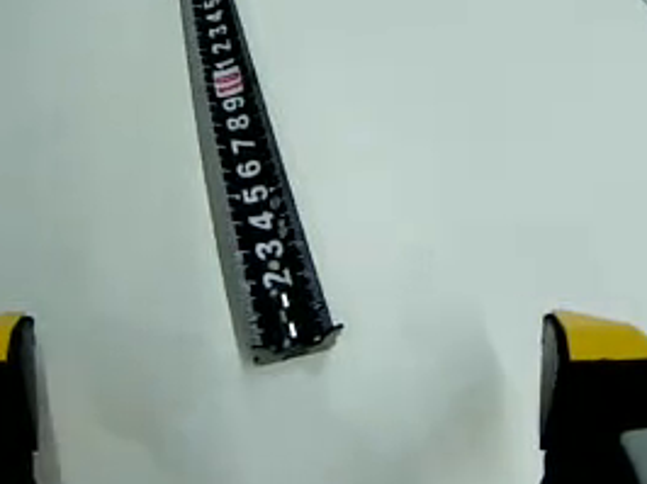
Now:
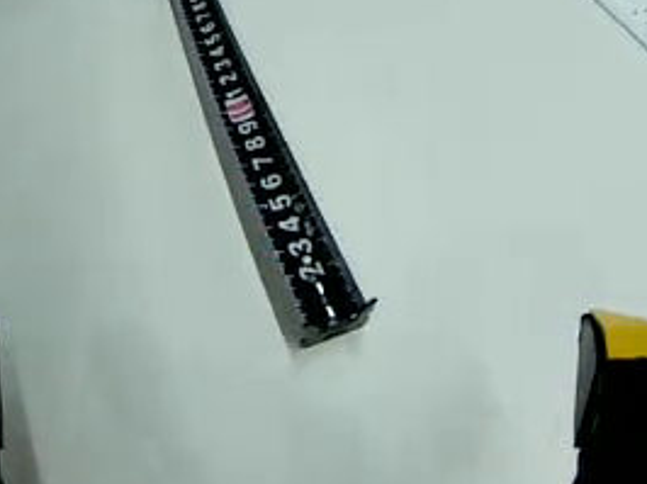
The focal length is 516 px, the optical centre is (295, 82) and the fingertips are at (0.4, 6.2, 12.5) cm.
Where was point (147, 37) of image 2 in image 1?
out of view
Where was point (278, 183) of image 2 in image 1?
[256, 171]
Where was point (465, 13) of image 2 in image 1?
out of view
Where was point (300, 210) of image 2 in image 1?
[275, 205]
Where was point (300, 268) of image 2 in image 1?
[265, 274]
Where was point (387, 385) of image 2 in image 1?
[368, 394]
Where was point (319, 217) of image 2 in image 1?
[295, 217]
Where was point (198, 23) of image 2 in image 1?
out of view
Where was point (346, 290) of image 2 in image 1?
[313, 307]
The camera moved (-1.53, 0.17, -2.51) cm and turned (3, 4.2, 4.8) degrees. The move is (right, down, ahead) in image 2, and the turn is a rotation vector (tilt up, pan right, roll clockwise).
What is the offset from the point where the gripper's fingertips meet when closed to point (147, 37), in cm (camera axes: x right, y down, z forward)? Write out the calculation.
In image 1: out of view, so can't triangulate
Estimated depth ≈ 26.5 cm
Right of the camera ≈ -7.9 cm
Down from the camera ≈ -2.4 cm
Offset = (right, down, depth) − fingertips = (-7.9, -2.4, 26.5) − (0.4, 6.2, 12.5) = (-8.3, -8.6, 14.0) cm
Between the fingers? no
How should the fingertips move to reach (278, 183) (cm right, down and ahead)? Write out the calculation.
In image 1: (256, 171)
Lens distortion: small
Without the rotation = (256, 171) rotated by (-3, -4.2, -4.8) degrees = (226, 205)
Disparity in x = 226 − 278 = -52 px
Pixels from centre = 226 − 295 = -69 px
Depth = (focal length × move right − pixels from centre × move ahead) ÷ disparity = (516 × (-1.53) − (-69) × (-2.51)) ÷ (-52) = (-789.48 − 173.19) ÷ (-52) = -962.67 ÷ (-52) = 18.5 cm
Right of the camera = (x − centre x) × depth ÷ focal length = (278 − 295) × 18.5 ÷ 516 = -0.6 cm
Down from the camera = (y − centre y) × depth ÷ focal length = (183 − 82) × 18.5 ÷ 516 = 3.6 cm
Offset = (right, down, depth) − fingertips = (-0.6, 3.6, 18.5) − (0.4, 6.2, 12.5) = (-1.0, -2.6, 6.0) cm
Between the fingers? no
